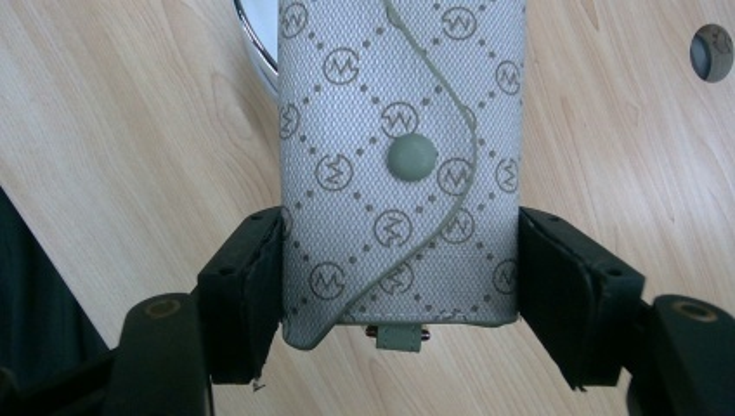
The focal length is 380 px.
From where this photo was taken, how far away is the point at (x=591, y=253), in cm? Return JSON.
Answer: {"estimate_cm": 7.3}
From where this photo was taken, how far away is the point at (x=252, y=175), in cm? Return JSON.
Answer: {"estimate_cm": 24.0}
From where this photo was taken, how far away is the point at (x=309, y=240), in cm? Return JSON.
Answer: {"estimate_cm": 8.7}
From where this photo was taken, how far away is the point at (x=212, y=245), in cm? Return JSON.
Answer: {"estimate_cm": 23.6}
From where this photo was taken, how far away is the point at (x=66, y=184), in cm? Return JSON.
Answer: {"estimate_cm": 21.6}
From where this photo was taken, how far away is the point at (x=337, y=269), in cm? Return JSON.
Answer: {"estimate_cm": 8.8}
